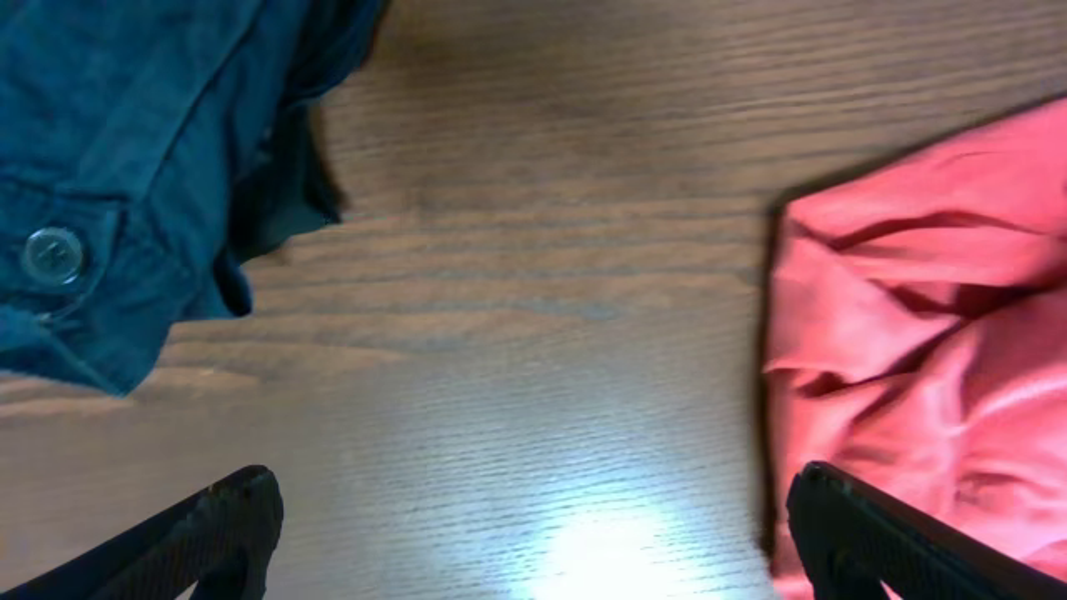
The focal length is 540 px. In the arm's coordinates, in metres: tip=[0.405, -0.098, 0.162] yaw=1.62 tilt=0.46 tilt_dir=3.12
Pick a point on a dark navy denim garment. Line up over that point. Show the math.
Dark navy denim garment: pixel (160, 89)
Going straight down, the gripper lands at: (523, 370)
Error right in the picture ≈ -0.109 m
Error up in the picture ≈ 0.096 m
Picture right, in the arm's axes = (cos(yaw), sin(yaw)) = (cos(1.62), sin(1.62)) = (-0.049, 0.999)
Picture up, in the arm's axes = (-sin(yaw), cos(yaw)) = (-0.999, -0.049)
Move = error right × picture right + error up × picture up = -0.109 × (-0.049, 0.999) + 0.096 × (-0.999, -0.049) = (-0.091, -0.114) m
Goal = tip + move = (0.405, -0.098) + (-0.091, -0.114) = (0.314, -0.212) m
Length of the move = √((-0.091)² + (-0.114)²) = 0.146 m
Lined up before moving (within 0.02 m)? 0.146 ≥ 0.02, so no
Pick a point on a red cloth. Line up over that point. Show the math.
Red cloth: pixel (917, 365)
Going straight down, the gripper lands at: (523, 370)
Error right in the picture ≈ 0.198 m
Error up in the picture ≈ 0.004 m
Picture right, in the arm's axes = (cos(yaw), sin(yaw)) = (cos(1.62), sin(1.62)) = (-0.049, 0.999)
Picture up, in the arm's axes = (-sin(yaw), cos(yaw)) = (-0.999, -0.049)
Move = error right × picture right + error up × picture up = 0.198 × (-0.049, 0.999) + 0.004 × (-0.999, -0.049) = (-0.014, 0.198) m
Goal = tip + move = (0.405, -0.098) + (-0.014, 0.198) = (0.391, 0.100) m
Length of the move = √((-0.014)² + 0.198²) = 0.198 m
Lined up before moving (within 0.02 m)? 0.198 ≥ 0.02, so no
